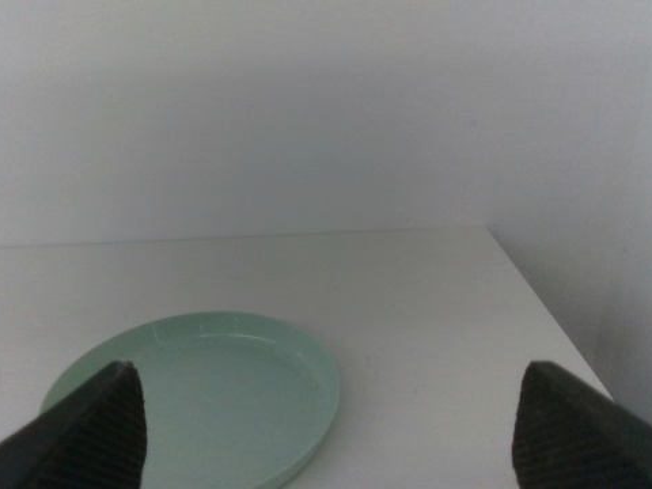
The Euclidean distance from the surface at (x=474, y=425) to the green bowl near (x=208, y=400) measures 7 in.
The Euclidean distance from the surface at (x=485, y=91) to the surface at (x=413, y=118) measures 3 in.
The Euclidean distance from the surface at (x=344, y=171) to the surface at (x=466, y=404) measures 12 in.
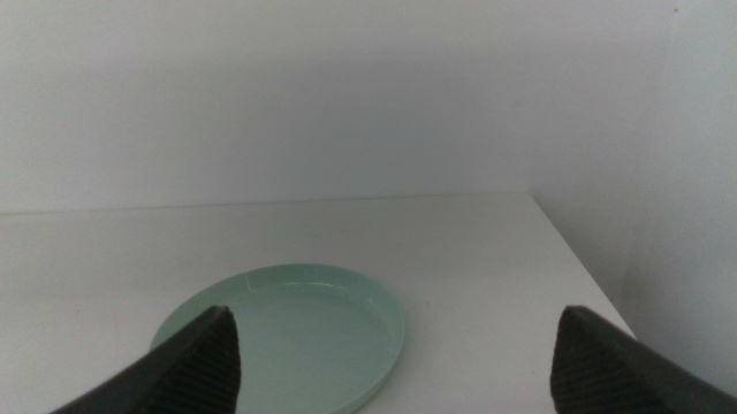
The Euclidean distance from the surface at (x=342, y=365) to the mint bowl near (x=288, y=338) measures 2 in.
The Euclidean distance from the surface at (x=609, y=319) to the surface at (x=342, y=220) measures 12 in.
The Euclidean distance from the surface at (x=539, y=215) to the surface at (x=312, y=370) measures 14 in.
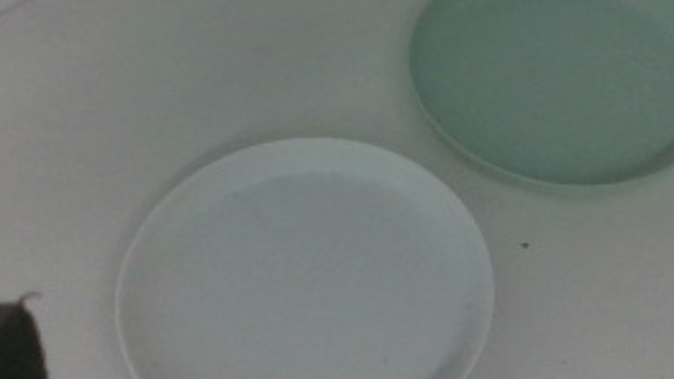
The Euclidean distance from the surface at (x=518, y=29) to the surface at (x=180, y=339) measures 11 in.
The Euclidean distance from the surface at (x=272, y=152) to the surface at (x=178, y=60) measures 4 in.
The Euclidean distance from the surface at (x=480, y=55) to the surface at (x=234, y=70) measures 6 in.
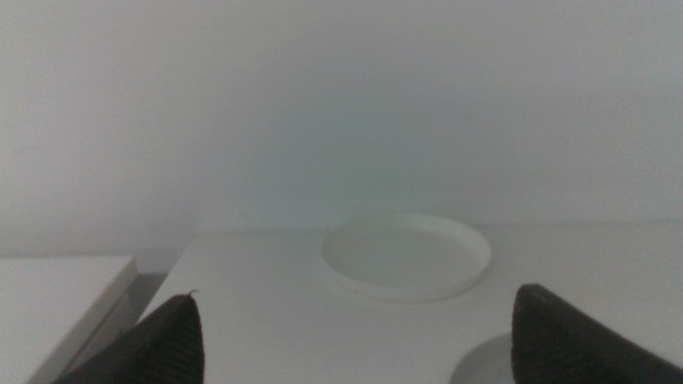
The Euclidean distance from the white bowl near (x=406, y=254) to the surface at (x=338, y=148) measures 6 in.
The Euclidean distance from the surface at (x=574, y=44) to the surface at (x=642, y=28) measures 3 in.
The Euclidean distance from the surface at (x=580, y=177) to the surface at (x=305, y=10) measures 16 in.
